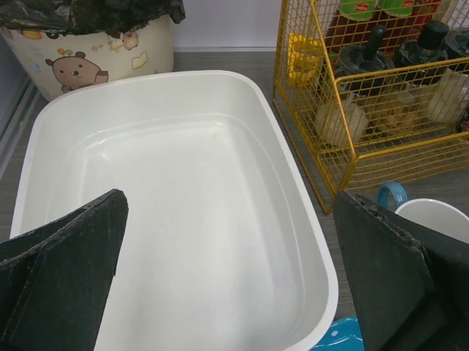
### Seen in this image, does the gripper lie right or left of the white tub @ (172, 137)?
right

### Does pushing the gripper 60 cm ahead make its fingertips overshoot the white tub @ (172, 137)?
yes

